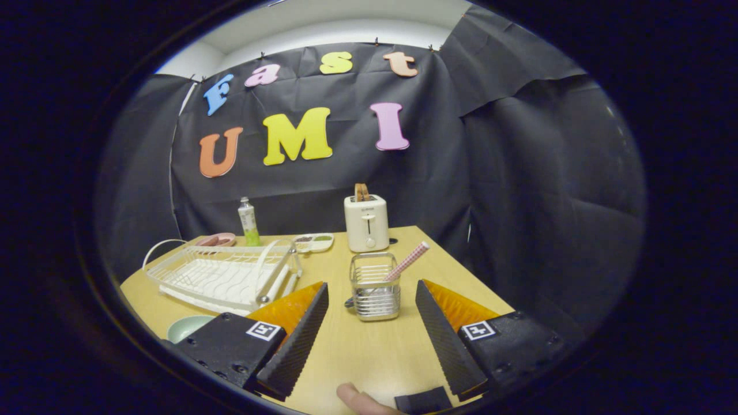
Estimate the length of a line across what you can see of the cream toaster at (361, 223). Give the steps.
Real size ~ 11.7 cm
Edges: (346, 225), (387, 221)
Apparent size = sqrt((387 - 346)**2 + (225 - 221)**2) = 41 px
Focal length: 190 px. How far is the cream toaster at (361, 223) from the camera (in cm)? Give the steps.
Depth = focal length * real size / apparent size = 190 * 11.7 / 41 = 54.2 cm
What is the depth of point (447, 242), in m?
0.917
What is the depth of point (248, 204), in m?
0.557
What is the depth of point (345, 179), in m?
0.818
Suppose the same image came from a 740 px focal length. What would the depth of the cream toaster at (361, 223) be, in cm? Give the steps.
Depth = focal length * real size / apparent size = 740 * 11.7 / 41 = 211.2 cm
